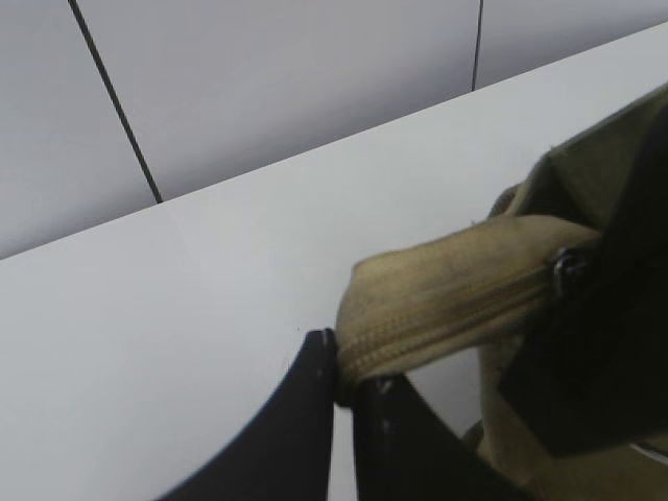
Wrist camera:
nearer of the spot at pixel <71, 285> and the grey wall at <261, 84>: the spot at pixel <71, 285>
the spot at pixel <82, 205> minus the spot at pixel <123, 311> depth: 7.5 centimeters
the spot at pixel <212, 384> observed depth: 32.6 centimeters
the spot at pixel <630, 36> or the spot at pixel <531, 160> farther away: the spot at pixel <630, 36>
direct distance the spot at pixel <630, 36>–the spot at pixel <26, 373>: 66.9 centimeters
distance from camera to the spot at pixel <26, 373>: 34.8 centimeters
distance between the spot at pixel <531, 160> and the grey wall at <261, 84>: 25.2 centimeters
